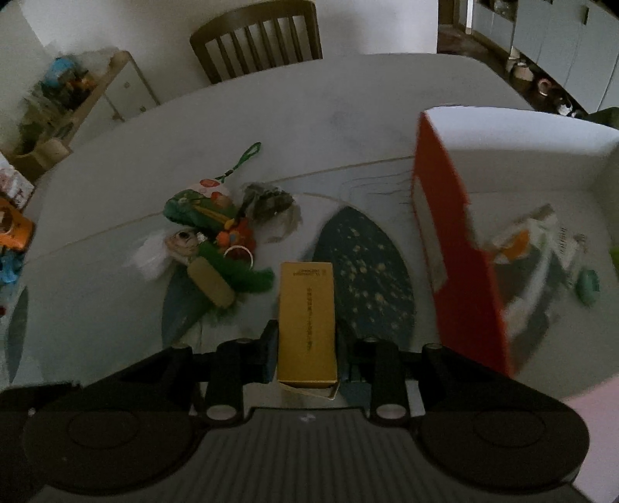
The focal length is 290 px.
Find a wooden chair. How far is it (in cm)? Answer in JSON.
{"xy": [258, 34], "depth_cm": 78.9}
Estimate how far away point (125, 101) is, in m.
0.767
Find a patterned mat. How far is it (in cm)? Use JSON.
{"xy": [364, 271], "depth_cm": 24.4}
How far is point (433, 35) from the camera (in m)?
0.875
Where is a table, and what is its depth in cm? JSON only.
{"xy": [349, 100], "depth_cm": 35.7}
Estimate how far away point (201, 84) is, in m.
0.984
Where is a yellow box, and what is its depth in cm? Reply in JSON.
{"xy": [306, 322], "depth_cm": 12.5}
